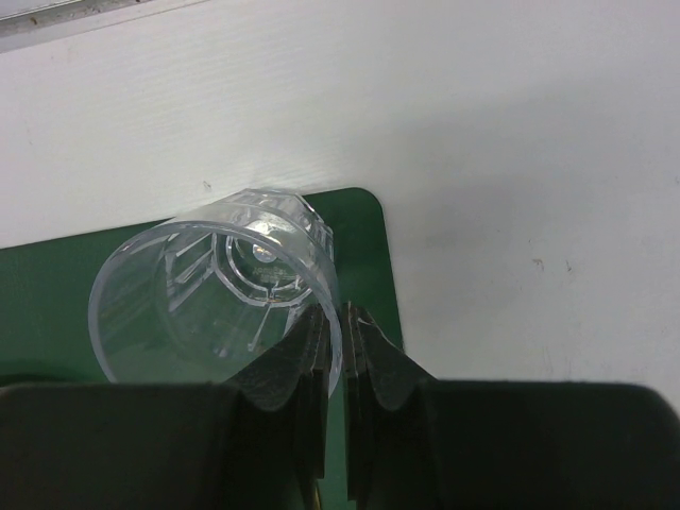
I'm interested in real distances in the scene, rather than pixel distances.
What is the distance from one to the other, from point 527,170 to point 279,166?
0.419 ft

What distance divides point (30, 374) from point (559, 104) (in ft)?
1.064

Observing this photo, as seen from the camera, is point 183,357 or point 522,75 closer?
point 183,357

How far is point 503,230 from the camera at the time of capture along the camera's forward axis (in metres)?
0.217

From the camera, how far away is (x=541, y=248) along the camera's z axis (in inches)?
8.53

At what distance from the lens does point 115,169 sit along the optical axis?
0.224 metres

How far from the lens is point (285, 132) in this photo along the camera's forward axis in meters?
0.217

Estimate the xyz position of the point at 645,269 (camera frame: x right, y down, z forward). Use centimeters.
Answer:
(16.0, 0.8, 21.5)

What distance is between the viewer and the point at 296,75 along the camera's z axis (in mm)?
214

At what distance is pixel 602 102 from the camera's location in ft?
0.682

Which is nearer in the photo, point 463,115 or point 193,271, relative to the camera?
point 193,271

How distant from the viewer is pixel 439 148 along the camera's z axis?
0.214m

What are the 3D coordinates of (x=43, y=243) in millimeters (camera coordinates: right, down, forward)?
(-164, -5, 230)

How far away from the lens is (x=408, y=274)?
0.727ft

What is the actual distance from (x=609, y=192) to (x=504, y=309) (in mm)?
80

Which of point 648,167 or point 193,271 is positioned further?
point 648,167

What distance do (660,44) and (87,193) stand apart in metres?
0.304

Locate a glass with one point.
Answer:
(202, 287)
